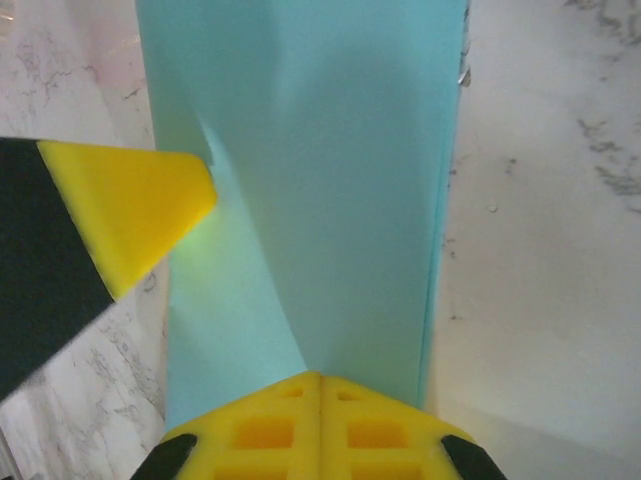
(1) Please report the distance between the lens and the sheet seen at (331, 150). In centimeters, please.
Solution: 7.1
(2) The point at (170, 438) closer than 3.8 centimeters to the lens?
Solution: No.
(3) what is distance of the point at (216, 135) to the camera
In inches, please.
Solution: 3.6
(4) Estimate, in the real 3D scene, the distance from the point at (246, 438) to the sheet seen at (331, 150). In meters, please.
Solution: 0.054
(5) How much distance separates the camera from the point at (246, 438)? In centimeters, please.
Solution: 7.1
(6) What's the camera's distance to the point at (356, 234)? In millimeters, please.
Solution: 71
